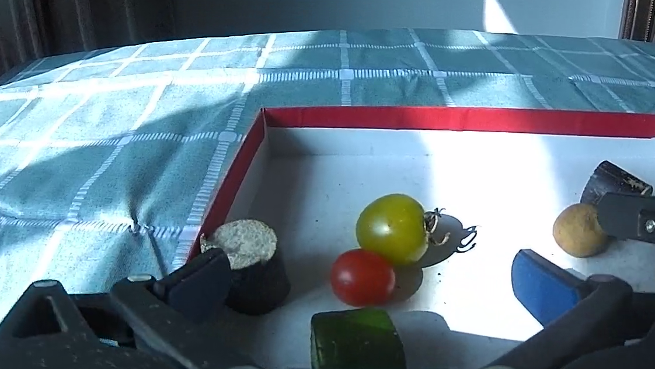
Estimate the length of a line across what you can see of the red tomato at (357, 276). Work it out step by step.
True size ≈ 2.7 cm
Opposite edges: (332, 268), (392, 289)
Apparent size = sqrt((392 - 332)^2 + (289 - 268)^2) = 64 px
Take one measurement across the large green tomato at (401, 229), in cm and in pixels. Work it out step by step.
True size ≈ 3.4 cm
Opposite edges: (363, 210), (428, 244)
Apparent size = sqrt((428 - 363)^2 + (244 - 210)^2) = 73 px
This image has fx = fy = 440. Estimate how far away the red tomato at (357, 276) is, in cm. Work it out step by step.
Depth = focal length * true size / apparent size = 440 * 2.7 / 64 = 18.6 cm
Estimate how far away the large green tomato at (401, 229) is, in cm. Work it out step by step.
Depth = focal length * true size / apparent size = 440 * 3.4 / 73 = 20.5 cm
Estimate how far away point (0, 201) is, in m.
0.229
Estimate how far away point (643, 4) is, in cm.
80.5
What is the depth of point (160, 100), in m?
0.368
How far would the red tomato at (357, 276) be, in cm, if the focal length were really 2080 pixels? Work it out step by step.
Depth = focal length * true size / apparent size = 2080 * 2.7 / 64 = 87.8 cm
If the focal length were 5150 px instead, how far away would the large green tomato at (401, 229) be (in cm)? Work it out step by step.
Depth = focal length * true size / apparent size = 5150 * 3.4 / 73 = 239.9 cm
